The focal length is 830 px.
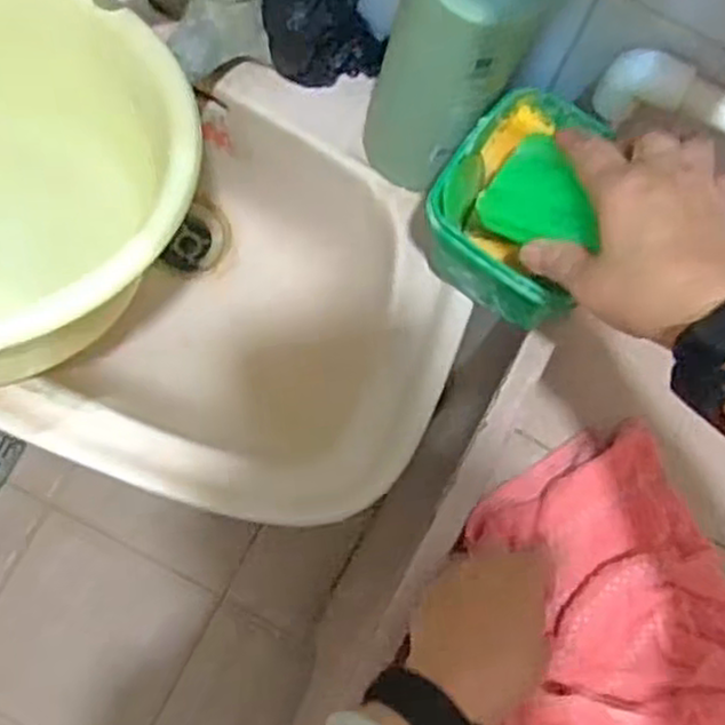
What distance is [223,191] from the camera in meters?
0.712

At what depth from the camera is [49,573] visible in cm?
125.6

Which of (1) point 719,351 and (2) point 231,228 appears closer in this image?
(1) point 719,351

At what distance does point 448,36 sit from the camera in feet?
1.531

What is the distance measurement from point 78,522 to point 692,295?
43.76 inches

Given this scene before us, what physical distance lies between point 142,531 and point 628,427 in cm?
83.1

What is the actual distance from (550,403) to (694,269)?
12.64 inches

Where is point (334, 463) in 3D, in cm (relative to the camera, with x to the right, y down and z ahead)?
(-1.9, 6.9, 54.3)

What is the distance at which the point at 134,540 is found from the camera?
4.122ft

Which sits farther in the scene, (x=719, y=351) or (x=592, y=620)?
(x=592, y=620)

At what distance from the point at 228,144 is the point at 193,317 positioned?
13.6 cm

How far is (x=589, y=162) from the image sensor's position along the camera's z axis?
0.435 m

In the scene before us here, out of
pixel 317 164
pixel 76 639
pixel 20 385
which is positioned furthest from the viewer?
pixel 76 639

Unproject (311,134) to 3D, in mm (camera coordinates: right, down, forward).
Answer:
(-37, -160, 623)

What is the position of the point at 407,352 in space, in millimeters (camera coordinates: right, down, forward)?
(31, -4, 581)

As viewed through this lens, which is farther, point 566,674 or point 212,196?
point 212,196

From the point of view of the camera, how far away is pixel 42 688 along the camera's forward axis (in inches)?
47.53

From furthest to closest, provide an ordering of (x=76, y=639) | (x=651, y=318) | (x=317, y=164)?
(x=76, y=639) → (x=317, y=164) → (x=651, y=318)

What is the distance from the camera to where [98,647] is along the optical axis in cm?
122.3

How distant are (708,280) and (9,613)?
1.194 metres

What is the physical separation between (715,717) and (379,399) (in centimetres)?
33.0

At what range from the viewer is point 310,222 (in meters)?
0.651

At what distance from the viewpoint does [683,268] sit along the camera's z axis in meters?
0.380
